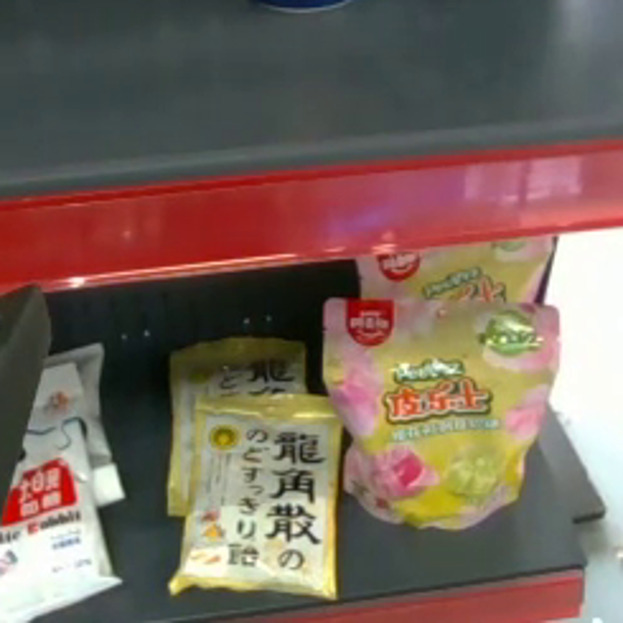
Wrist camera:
The pink bag seen at column 443, row 405 has a depth from the camera of 63.4 centimetres.
From the image, the width of the yellow bag seen at column 263, row 484 is estimated at 12.2 centimetres.
The camera is separated from the yellow bag seen at column 263, row 484 by 71.1 centimetres.
